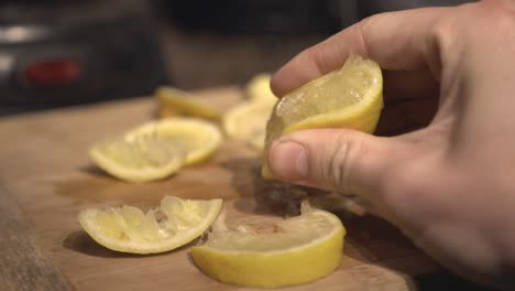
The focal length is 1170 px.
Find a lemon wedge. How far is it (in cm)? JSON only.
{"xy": [149, 227], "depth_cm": 55.7}
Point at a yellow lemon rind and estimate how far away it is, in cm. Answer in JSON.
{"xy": [275, 261], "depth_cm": 51.3}
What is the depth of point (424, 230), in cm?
51.6
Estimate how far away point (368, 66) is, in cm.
56.3
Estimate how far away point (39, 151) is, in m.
0.714
